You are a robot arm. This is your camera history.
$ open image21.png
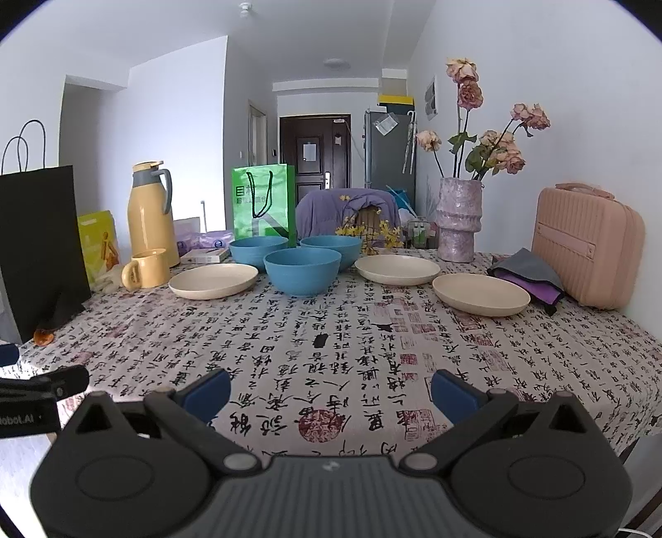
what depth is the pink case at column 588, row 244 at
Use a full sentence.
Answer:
The distance from the camera to the pink case at column 588, row 244 is 0.463 m.
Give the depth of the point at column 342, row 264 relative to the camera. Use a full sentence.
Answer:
The camera is separated from the point at column 342, row 264 by 0.693 m.
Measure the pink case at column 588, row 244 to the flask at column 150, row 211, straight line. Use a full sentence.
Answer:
As the crow flies, the pink case at column 588, row 244 to the flask at column 150, row 211 is 1.063 m.
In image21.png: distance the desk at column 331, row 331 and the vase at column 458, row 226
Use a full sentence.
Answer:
The 3D distance between the desk at column 331, row 331 and the vase at column 458, row 226 comes to 0.547 m.
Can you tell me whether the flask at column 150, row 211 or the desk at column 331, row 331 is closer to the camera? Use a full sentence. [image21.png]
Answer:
The flask at column 150, row 211 and the desk at column 331, row 331 differ in depth, and the closer of them is the desk.
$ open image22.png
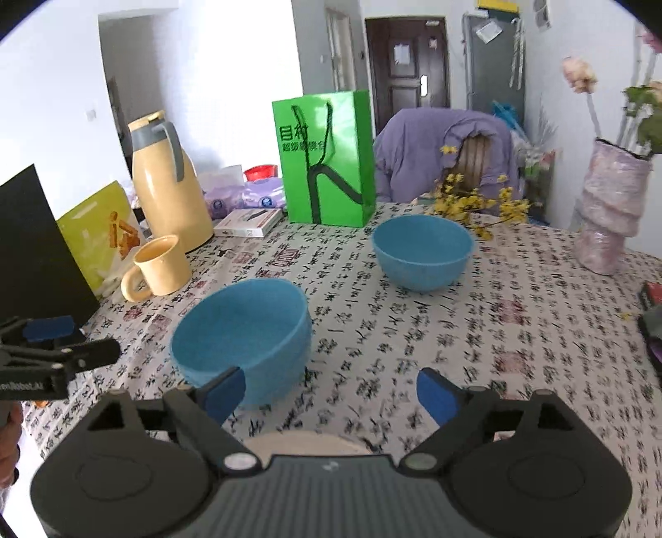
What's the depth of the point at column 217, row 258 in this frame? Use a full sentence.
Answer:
Measured from the camera, the point at column 217, row 258 is 0.579 m away.
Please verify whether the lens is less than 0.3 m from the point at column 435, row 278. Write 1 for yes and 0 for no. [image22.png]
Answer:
0
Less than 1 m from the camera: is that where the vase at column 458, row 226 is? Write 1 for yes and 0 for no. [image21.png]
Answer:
1
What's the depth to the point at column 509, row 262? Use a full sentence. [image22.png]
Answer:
Measured from the camera, the point at column 509, row 262 is 0.471 m away.
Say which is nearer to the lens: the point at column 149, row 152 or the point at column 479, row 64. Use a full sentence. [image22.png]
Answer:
Of the point at column 149, row 152 and the point at column 479, row 64, the shallower in depth is the point at column 149, row 152.
